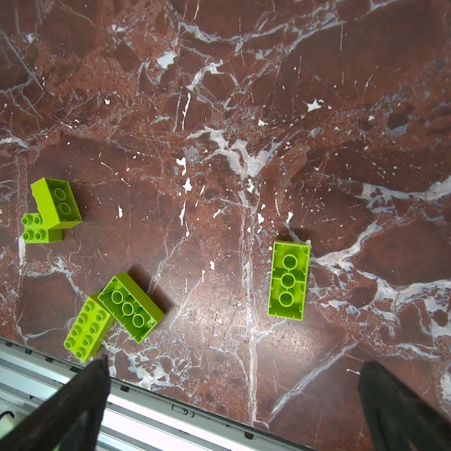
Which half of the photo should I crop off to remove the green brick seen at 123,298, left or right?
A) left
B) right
A)
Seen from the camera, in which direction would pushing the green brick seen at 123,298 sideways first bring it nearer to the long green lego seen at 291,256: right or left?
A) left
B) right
B)
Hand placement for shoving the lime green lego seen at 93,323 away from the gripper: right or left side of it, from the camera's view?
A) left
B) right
B)
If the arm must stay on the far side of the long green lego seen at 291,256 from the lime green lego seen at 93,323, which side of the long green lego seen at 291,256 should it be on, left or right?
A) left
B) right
B)
